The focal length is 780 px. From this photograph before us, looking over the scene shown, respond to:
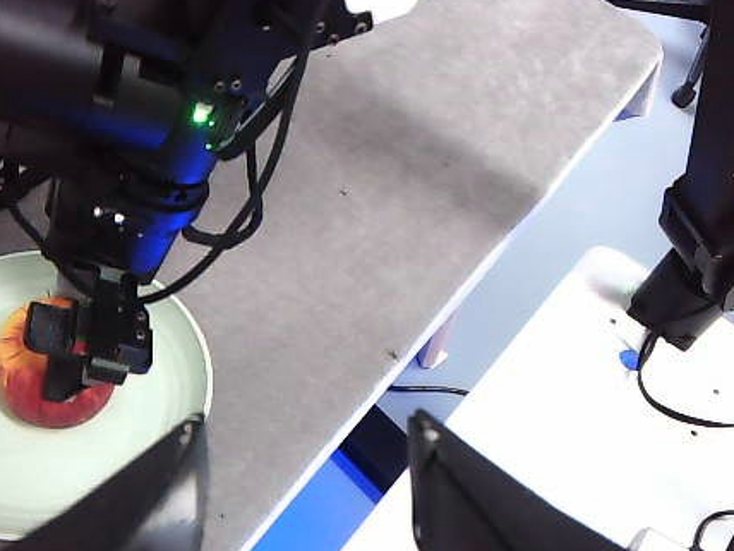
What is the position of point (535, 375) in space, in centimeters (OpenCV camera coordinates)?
(12.6, 7.5, 59.7)

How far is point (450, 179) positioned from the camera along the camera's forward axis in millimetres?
708

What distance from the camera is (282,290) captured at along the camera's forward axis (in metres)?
0.586

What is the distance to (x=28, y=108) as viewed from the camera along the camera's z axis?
0.952 feet

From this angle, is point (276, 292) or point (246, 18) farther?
point (276, 292)

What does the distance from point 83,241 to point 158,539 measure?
29.3cm

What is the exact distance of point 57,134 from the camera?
308 mm

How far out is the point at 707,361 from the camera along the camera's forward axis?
2.100 ft

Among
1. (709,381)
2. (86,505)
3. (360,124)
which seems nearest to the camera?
(86,505)

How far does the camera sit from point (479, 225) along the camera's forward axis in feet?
2.238

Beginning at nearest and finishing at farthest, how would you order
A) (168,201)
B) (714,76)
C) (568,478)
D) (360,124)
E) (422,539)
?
(422,539) → (168,201) → (714,76) → (568,478) → (360,124)

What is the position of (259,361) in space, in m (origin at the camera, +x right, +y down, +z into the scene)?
(-0.076, 0.061, 0.545)

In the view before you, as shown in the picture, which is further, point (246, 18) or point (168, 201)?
point (168, 201)

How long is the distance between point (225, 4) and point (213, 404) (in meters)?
0.302

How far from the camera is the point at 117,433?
48.0 cm

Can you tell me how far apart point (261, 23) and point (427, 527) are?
229 mm

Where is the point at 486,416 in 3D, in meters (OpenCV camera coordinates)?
(0.085, 0.101, 0.566)

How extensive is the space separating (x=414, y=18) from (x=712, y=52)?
453 mm

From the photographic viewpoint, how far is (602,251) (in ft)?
2.292

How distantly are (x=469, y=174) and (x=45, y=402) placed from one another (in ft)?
1.395

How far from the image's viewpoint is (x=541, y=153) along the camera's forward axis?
76.4 centimetres

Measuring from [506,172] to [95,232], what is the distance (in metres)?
0.461

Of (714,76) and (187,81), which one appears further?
(714,76)
